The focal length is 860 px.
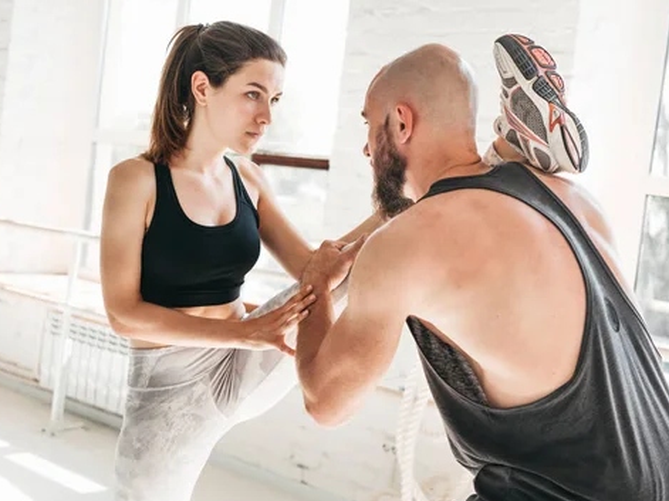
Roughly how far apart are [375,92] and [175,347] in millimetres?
789

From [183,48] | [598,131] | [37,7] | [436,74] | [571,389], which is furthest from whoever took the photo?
[37,7]

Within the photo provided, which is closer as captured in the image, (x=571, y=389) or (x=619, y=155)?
(x=571, y=389)

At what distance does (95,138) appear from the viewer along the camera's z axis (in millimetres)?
5096

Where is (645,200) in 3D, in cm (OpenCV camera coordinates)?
(108, -17, 298)

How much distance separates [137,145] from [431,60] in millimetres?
3651

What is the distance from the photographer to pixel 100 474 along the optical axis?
11.6ft

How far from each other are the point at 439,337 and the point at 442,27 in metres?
1.99

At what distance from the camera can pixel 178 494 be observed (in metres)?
1.86

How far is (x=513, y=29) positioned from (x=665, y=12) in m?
0.55

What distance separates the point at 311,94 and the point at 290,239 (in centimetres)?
199

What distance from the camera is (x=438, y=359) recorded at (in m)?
1.30

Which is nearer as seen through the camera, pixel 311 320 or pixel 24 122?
pixel 311 320

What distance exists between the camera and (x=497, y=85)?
9.63ft

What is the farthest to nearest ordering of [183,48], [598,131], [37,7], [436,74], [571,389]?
[37,7], [598,131], [183,48], [436,74], [571,389]

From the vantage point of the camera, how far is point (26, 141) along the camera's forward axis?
16.4ft

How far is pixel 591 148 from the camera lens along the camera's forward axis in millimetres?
2863

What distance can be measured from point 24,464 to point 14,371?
122cm

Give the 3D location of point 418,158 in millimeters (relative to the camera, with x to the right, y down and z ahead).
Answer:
(137, -151, 1408)

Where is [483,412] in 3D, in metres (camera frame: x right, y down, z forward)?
(0.22, 0.23, 1.24)

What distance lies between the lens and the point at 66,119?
5.13 meters

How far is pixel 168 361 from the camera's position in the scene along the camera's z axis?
75.3 inches

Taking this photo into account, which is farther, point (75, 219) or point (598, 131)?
point (75, 219)
